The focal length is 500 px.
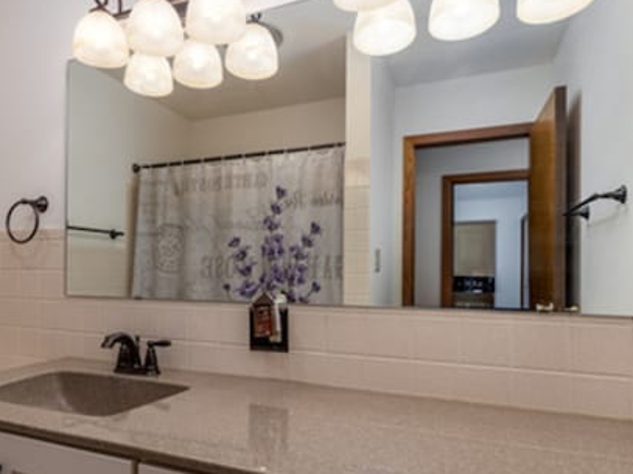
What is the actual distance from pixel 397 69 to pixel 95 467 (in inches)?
46.3

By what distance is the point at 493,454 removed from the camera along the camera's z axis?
0.92m

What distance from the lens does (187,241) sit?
1.58 meters

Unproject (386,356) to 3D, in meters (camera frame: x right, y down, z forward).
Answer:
(0.17, 0.31, 1.33)

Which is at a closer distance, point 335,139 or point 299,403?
point 299,403

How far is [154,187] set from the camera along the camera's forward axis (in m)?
1.62

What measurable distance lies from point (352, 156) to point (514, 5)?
52 centimetres

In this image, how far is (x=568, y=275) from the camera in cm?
122

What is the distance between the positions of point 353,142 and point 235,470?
0.91 m

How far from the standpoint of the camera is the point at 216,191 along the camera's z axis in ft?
5.09

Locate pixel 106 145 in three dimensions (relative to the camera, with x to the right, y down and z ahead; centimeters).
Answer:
(-75, -33, 166)

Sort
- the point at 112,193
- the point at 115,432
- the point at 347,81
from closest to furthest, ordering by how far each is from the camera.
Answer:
the point at 115,432 < the point at 347,81 < the point at 112,193

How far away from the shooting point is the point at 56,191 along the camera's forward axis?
1689mm

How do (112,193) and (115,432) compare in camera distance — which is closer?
(115,432)

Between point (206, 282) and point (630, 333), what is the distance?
1067 mm

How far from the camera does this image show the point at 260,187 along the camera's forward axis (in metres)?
1.51

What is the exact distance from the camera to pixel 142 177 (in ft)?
5.32

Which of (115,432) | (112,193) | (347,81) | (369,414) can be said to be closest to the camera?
(115,432)

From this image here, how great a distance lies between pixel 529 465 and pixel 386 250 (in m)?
0.62

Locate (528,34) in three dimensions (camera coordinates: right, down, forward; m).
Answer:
(0.49, -0.48, 1.25)

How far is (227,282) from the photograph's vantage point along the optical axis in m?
1.51

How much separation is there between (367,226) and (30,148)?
130 cm

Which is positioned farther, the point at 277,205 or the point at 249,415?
the point at 277,205
